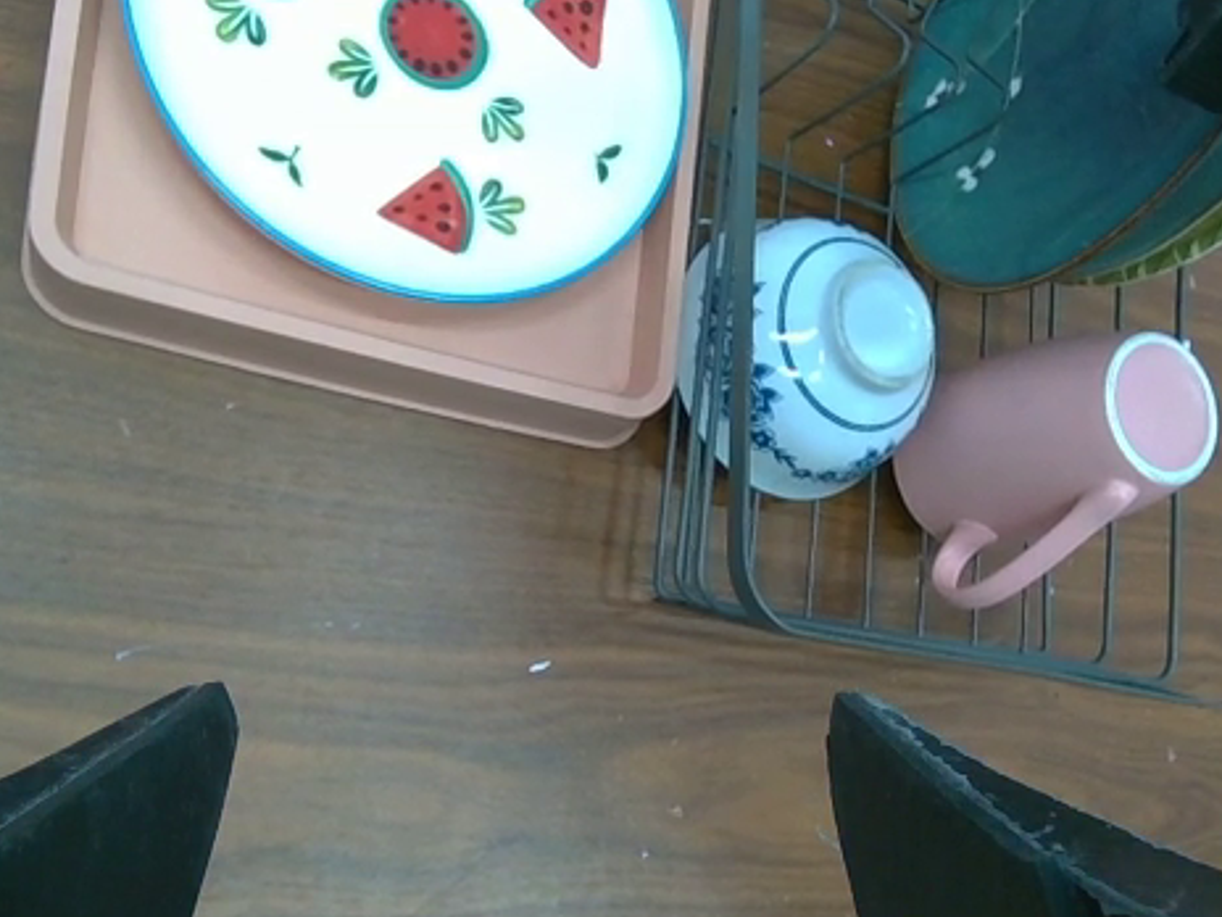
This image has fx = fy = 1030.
The dish rack at (1160, 612) would linger in the frame longest under a pan in which direction, left or right?
Answer: right
Suppose two copies of the pink mug slid sideways at the same speed in opposite directions. Which way, right or left, is the one that exits the photo first going?
Answer: right
To set a cup down as far from the pink mug as possible, which side of the image should it go on, left or right?
Answer: left
